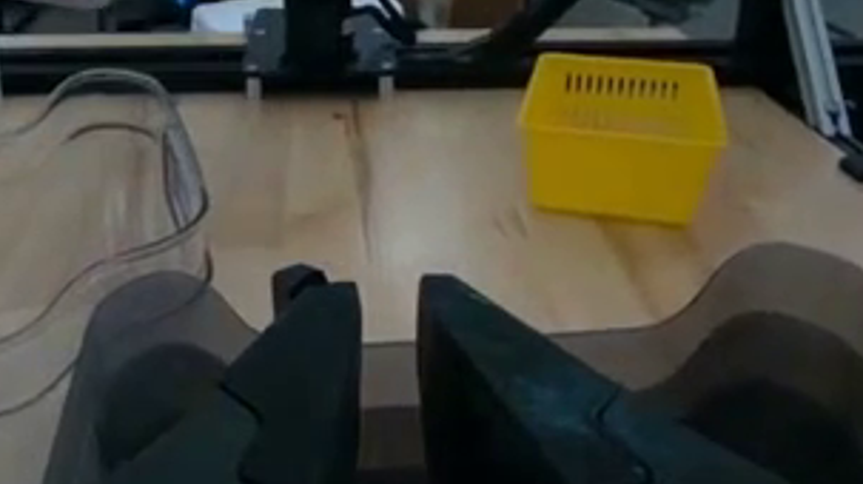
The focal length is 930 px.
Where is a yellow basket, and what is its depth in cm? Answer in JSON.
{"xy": [610, 103], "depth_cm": 65.8}
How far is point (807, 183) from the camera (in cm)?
60.2
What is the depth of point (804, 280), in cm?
24.8
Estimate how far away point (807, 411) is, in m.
0.248
